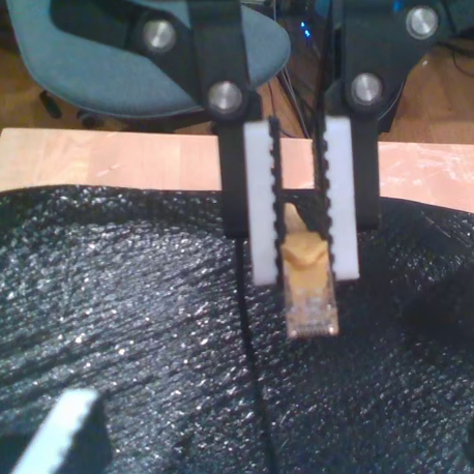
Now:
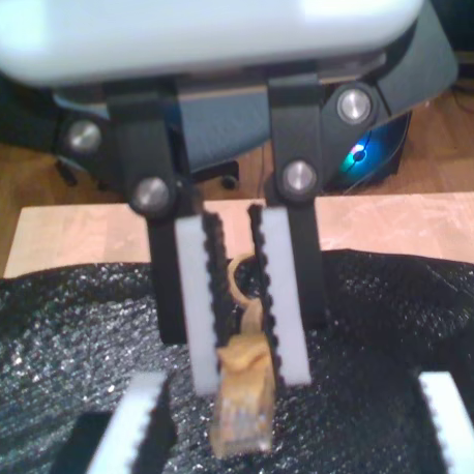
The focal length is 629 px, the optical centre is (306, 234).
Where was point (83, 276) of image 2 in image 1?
[64, 197]
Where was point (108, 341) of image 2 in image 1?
[87, 263]
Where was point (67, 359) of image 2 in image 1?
[44, 279]
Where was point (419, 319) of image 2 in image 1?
[410, 262]
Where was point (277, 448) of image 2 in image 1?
[258, 379]
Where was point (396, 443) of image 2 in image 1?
[379, 381]
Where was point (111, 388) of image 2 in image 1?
[89, 311]
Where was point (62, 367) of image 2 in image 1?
[38, 287]
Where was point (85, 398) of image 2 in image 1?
[61, 319]
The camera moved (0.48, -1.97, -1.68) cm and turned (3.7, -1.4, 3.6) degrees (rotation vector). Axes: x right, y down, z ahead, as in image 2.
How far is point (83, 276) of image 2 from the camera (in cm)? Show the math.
In image 1: (64, 197)
Lens distortion: small
Without the rotation = (64, 197) rotated by (-3.7, 1.4, -3.6) degrees = (81, 252)
Disparity in y = 252 − 276 = -24 px
Pixels from centre = 252 − 234 = 18 px
Depth = (focal length × move down − pixels from centre × move ahead) / disparity = (629 × (-1.97) − 18 × (-1.68)) / (-24) = (-1239.13 − (-30.24)) / (-24) = -1208.89 / (-24) = 50.4 cm
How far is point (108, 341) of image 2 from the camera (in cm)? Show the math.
In image 1: (87, 263)
Lens distortion: small
Without the rotation = (87, 263) rotated by (-3.7, 1.4, -3.6) degrees = (106, 317)
Disparity in y = 317 − 341 = -24 px
Pixels from centre = 317 − 234 = 83 px
Depth = (focal length × move down − pixels from centre × move ahead) / disparity = (629 × (-1.97) − 83 × (-1.68)) / (-24) = (-1239.13 − (-139.44)) / (-24) = -1099.69 / (-24) = 45.8 cm
